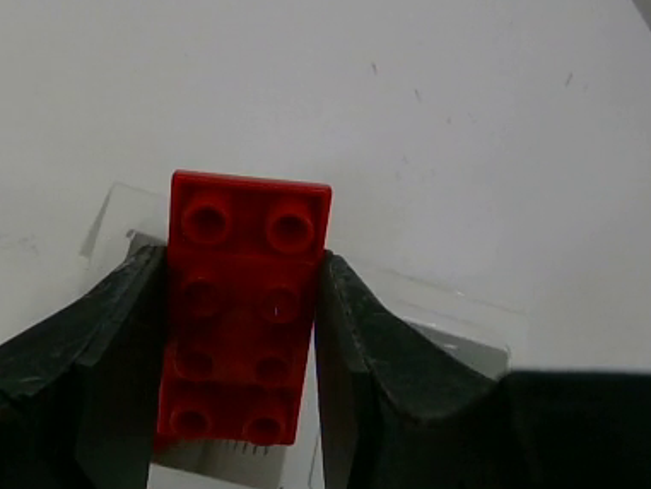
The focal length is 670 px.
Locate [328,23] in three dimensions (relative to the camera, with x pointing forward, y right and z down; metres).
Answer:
(0.451, 0.002, -0.151)

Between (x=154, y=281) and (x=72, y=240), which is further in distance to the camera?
(x=72, y=240)

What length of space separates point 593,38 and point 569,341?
0.258m

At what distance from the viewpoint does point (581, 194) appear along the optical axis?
0.516 meters

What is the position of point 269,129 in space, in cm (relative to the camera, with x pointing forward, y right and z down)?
(41.4, -3.5, -7.2)

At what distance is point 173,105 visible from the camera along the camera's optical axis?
0.389 meters

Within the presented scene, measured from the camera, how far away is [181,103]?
392 millimetres

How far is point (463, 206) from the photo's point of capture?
466mm

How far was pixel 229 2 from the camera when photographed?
0.421 metres

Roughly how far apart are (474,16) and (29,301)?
1.241 feet

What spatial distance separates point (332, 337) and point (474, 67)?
0.431 meters

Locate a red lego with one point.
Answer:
(241, 306)

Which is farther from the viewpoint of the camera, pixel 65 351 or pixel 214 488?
pixel 214 488

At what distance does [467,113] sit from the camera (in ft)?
1.594

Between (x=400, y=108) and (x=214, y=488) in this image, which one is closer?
(x=214, y=488)

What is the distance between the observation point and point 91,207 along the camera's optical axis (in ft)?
1.167

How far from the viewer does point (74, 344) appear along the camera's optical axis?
89 millimetres

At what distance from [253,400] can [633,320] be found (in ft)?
1.414
